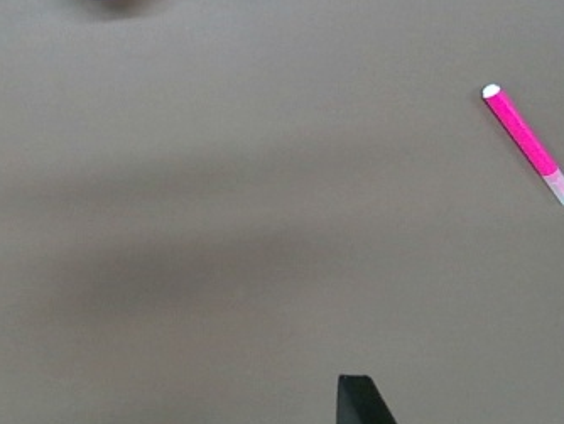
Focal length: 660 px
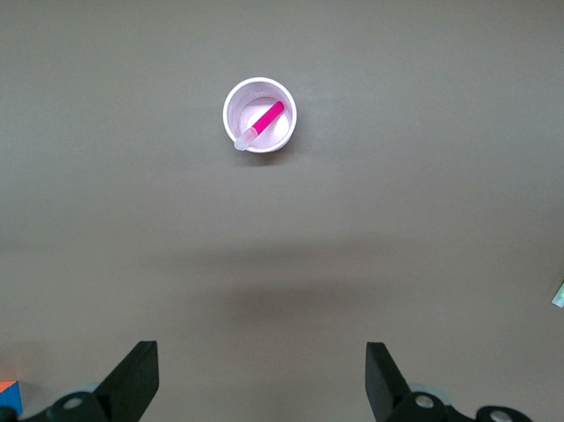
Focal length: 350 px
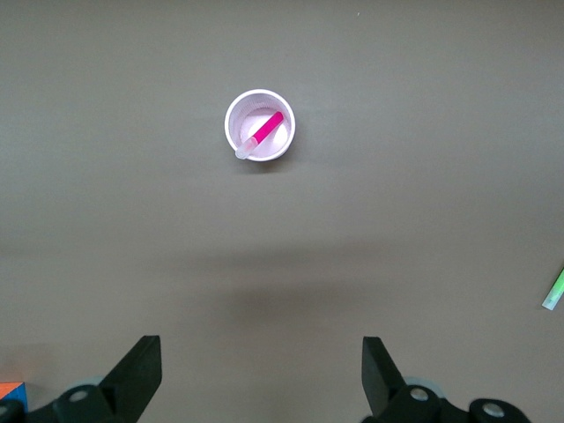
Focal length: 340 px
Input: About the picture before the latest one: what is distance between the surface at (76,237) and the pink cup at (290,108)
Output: 38.3 cm
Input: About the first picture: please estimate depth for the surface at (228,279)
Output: 59.5 cm
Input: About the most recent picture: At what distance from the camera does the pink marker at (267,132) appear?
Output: 45.9 cm
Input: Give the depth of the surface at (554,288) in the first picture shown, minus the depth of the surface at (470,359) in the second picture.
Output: 8.6 cm
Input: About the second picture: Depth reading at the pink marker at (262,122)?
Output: 44.3 cm
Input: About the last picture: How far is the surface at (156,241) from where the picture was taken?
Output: 54.5 cm
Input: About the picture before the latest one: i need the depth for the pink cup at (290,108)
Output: 46.3 cm
